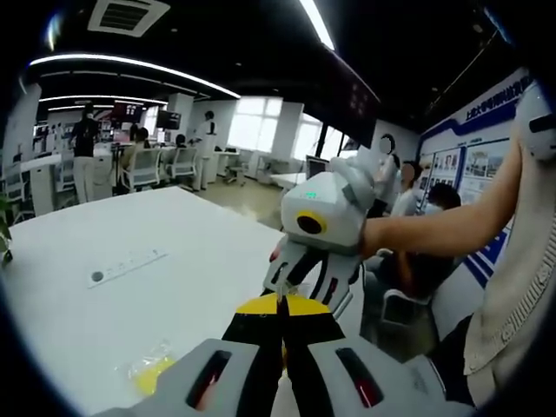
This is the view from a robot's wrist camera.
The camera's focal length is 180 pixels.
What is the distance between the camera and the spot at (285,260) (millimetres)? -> About 187 mm
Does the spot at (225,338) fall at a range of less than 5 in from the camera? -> Yes
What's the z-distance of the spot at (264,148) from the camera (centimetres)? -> About 504.9 cm
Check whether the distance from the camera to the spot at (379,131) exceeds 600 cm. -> No
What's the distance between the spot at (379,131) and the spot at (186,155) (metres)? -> About 4.258 m
